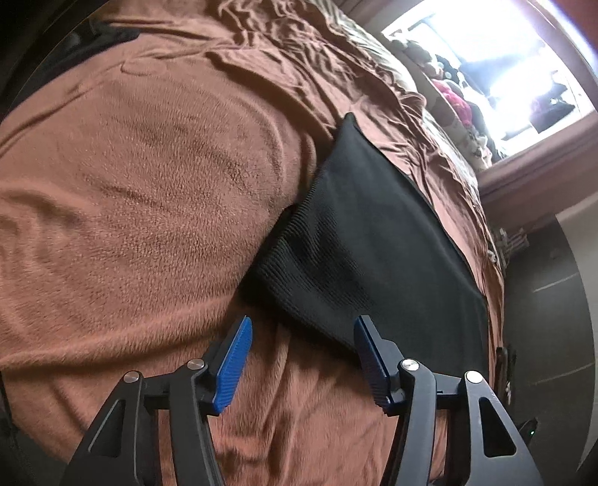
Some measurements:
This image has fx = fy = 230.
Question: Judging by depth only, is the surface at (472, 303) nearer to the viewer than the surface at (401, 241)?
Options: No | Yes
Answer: No

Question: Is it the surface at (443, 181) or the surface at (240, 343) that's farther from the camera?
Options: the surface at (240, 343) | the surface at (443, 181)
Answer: the surface at (443, 181)

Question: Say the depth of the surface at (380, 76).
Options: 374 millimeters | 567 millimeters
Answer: 567 millimeters

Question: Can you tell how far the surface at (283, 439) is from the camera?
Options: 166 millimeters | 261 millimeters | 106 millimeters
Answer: 106 millimeters

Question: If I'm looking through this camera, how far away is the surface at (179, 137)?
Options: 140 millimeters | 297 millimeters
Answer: 140 millimeters

